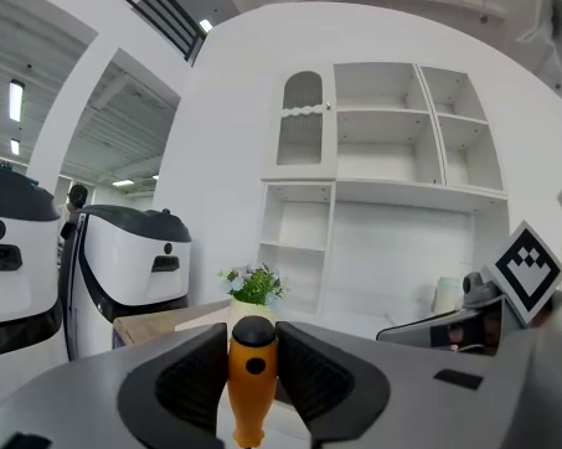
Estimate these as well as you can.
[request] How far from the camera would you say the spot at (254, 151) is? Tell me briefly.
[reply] Roughly 108 centimeters from the viewpoint.
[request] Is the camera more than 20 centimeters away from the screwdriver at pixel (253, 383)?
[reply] nope
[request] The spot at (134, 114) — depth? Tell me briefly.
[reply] Roughly 201 centimeters from the viewpoint.
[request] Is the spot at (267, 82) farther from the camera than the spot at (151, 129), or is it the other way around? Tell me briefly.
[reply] The spot at (151, 129).
